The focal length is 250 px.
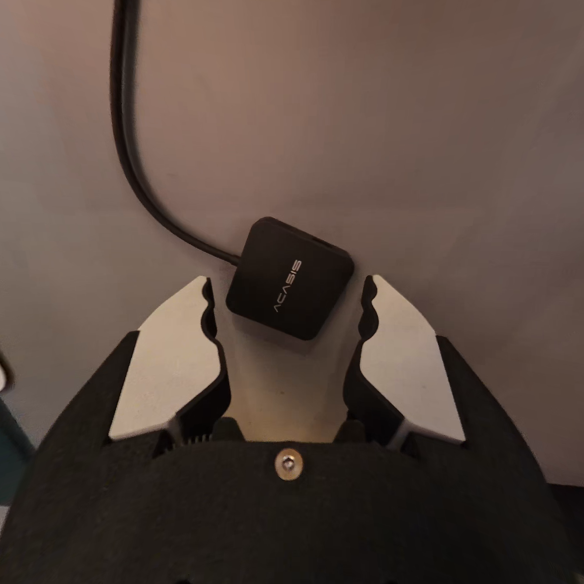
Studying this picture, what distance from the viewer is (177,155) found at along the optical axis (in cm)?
12.8

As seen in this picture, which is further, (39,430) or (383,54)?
(39,430)

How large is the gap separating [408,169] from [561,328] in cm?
14.3

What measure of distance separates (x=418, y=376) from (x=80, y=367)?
240 millimetres

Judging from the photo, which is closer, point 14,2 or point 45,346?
point 14,2

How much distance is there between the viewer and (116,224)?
0.144 meters

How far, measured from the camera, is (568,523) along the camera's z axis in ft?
0.700

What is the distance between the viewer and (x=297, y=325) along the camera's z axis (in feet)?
0.492

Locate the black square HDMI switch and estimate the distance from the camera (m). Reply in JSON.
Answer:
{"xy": [289, 278], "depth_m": 0.138}

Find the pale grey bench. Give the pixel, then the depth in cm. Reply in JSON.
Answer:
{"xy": [379, 126], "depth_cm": 11.8}

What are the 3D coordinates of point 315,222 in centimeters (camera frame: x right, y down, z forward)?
(1.3, -3.9, 13.8)

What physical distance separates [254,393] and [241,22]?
0.215m

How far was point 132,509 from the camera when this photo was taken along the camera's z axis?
1.69 inches

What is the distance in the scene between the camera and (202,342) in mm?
83

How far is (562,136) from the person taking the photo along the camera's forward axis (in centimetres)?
11.4

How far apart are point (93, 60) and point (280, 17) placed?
0.288ft

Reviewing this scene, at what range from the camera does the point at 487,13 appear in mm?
99

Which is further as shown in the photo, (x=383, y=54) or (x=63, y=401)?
(x=63, y=401)

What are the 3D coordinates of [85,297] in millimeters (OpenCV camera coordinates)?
(-140, 3, 166)
